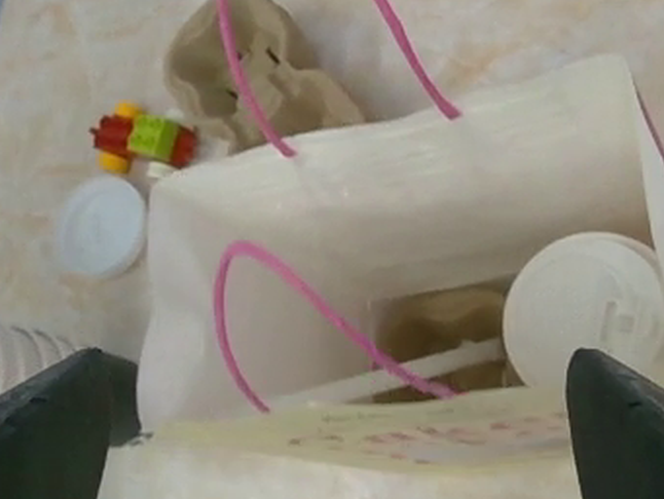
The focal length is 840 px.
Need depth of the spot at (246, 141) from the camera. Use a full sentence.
The range from the camera to the spot at (246, 141) is 63.2 cm.
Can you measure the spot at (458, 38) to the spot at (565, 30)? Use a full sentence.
The straight-line distance between the spot at (458, 38) and the spot at (565, 30) is 8.2 cm.
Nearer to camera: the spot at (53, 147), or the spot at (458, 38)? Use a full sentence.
Out of the spot at (53, 147) and the spot at (458, 38), closest to the camera is the spot at (458, 38).
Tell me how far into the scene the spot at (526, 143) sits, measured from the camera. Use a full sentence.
The distance between the lens and the spot at (526, 143) is 34.3 cm.
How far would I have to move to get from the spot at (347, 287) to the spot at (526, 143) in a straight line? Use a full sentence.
Taking depth into account, the spot at (347, 287) and the spot at (526, 143) are 19.3 cm apart.
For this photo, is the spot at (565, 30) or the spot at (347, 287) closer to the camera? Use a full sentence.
Between the spot at (565, 30) and the spot at (347, 287), the lens is nearest to the spot at (347, 287).
